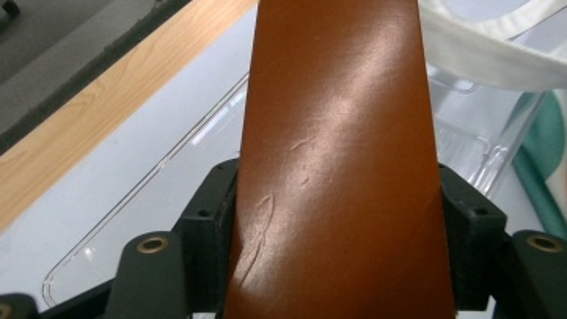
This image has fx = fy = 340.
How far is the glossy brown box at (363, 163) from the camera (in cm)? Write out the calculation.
Actual size ≈ 4.9 cm
Edges: (239, 163), (437, 163)
Apparent size = 437 - 239 = 198 px
Depth = focal length × actual size / apparent size = 340 × 4.9 / 198 = 8.4 cm
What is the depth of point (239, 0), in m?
0.400
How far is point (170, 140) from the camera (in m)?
0.292
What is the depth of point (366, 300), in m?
0.073
